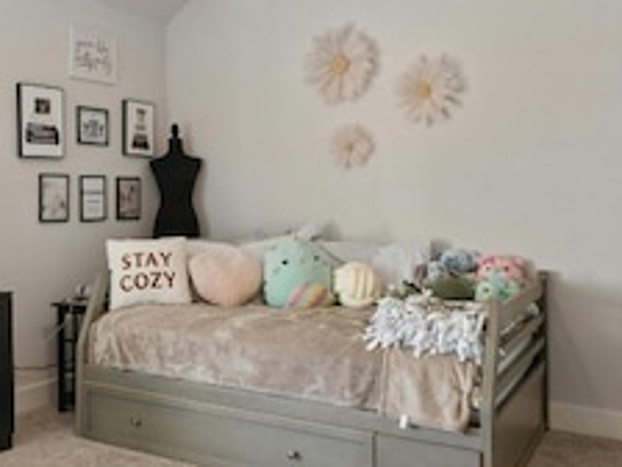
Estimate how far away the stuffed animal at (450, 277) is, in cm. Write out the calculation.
Endpoints: (423, 275), (475, 275)
True size ≈ 25.8 cm
Size in pixels = 475 - 423 = 52 px
Focal length ≈ 760 px
Distance = focal length × true size / size in pixels = 760 × 25.8 / 52 = 377.1 cm
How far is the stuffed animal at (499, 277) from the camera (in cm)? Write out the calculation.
Endpoints: (474, 277), (532, 277)
True size ≈ 27.3 cm
Size in pixels = 532 - 474 = 58 px
Distance = focal length × true size / size in pixels = 760 × 27.3 / 58 = 357.7 cm
